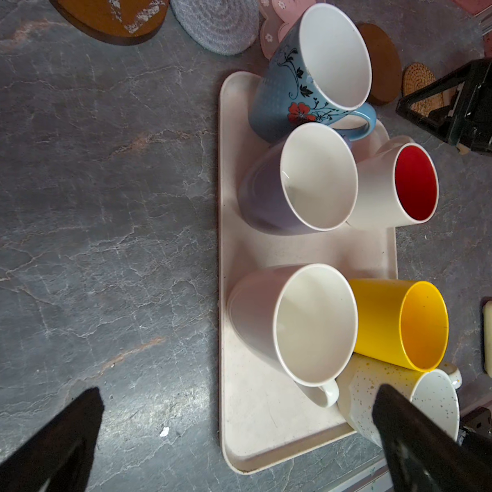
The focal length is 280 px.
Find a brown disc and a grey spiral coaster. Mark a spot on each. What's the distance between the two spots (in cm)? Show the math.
Brown disc: pixel (384, 57), depth ≈ 41.8 cm
Grey spiral coaster: pixel (220, 23), depth ≈ 29.5 cm
Offset in the image plane ≈ 24.5 cm
Depth offset = 41.8 - 29.5 = 12.3 cm
Total distance = sqrt(offset in the image plane^2 + depth offset^2) = sqrt(24.5^2 + 12.3^2) = 27.4 cm
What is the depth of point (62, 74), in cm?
23.1
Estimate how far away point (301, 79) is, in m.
0.22
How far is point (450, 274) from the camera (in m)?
0.48
